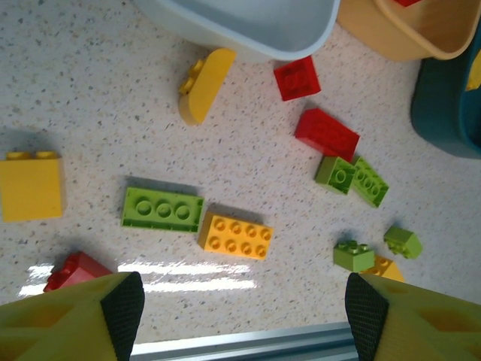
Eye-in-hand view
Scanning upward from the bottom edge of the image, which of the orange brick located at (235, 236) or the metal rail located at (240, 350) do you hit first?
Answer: The metal rail.
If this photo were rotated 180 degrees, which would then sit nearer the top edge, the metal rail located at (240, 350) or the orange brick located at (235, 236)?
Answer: The metal rail.
